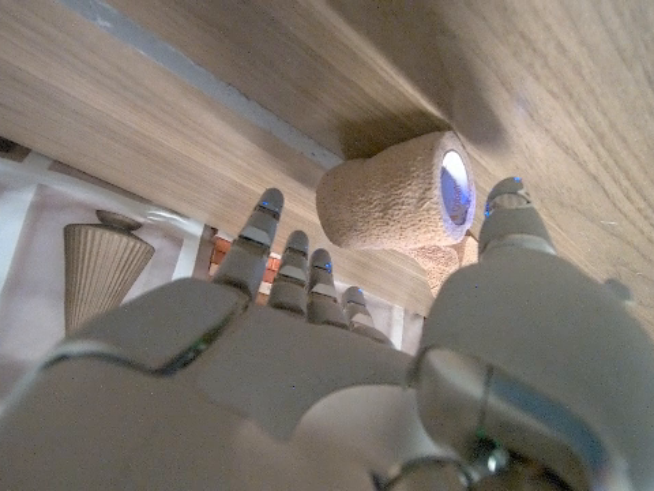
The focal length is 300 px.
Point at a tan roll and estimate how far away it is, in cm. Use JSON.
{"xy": [388, 202], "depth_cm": 14.3}
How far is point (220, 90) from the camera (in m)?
0.163
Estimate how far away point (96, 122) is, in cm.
22.7
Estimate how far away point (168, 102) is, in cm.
18.4
